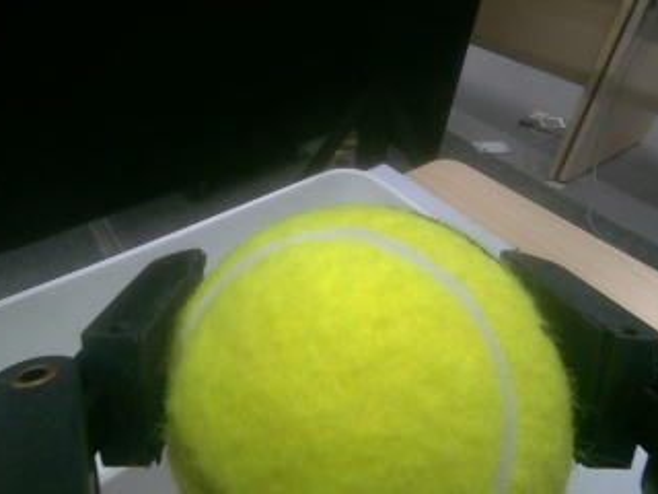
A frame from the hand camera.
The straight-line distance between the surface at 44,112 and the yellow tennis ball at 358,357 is 108.7 centimetres.
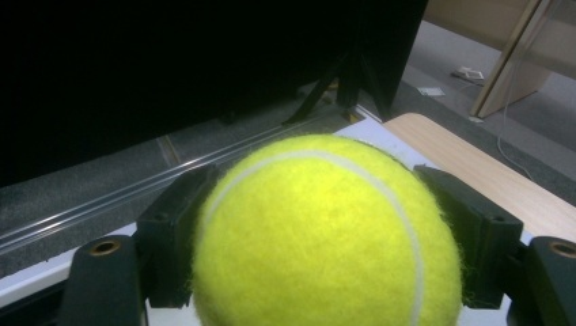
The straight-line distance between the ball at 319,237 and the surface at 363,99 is 152.5 centimetres.
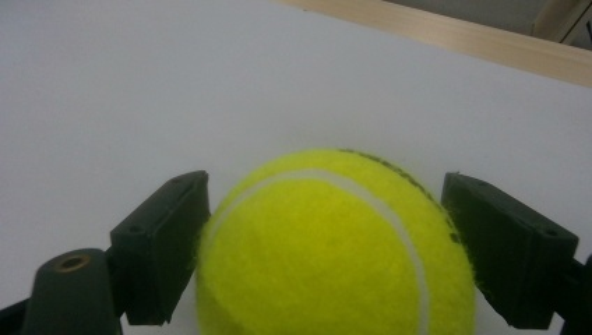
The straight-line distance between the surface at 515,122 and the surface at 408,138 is 6.6 centimetres.
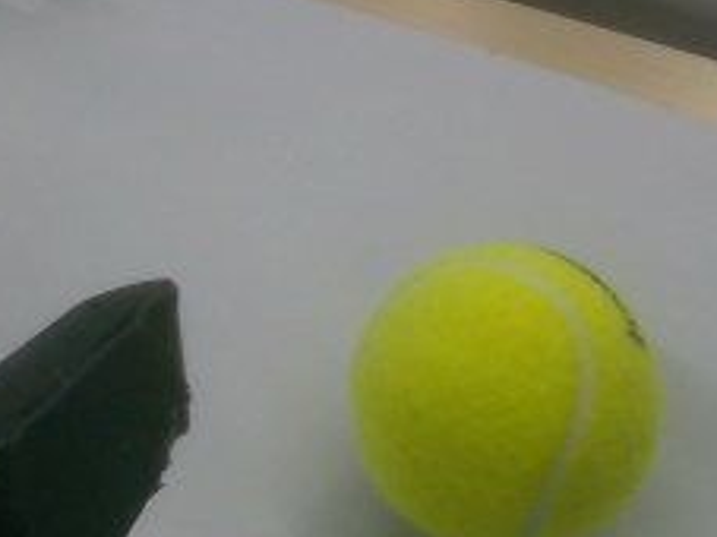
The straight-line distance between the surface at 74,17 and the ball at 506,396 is 33.3 centimetres.
